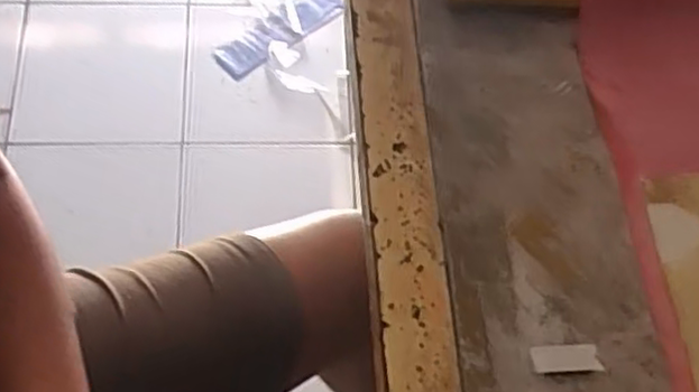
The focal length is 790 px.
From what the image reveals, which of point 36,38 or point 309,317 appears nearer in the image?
point 309,317

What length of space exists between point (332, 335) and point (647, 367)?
58.4 centimetres

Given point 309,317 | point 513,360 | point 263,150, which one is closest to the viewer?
point 513,360

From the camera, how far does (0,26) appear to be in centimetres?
151.8

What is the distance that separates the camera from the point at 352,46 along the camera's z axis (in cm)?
44.7

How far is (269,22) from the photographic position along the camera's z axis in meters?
1.560

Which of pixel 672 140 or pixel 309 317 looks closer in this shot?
pixel 672 140

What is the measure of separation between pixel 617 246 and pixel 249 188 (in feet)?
3.654

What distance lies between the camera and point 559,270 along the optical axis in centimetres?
39.4

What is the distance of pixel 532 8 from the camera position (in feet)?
1.502

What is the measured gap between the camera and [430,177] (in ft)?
1.352

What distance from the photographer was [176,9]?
1556mm

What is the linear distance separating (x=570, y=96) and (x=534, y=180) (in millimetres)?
57

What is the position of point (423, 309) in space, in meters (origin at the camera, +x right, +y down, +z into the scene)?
(0.036, 0.055, 0.384)

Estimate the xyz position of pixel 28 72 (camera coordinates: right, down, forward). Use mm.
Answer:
(-612, -237, 1497)

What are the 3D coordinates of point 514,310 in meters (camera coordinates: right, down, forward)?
(0.080, 0.056, 0.383)

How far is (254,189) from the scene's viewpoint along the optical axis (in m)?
1.466

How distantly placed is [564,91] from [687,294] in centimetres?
12.5

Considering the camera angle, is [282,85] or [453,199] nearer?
[453,199]

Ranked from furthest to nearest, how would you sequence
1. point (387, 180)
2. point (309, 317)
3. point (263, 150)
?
point (263, 150) → point (309, 317) → point (387, 180)

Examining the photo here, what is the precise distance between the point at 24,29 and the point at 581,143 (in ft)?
4.481

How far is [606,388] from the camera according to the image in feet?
1.217

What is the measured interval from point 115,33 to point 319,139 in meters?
0.480
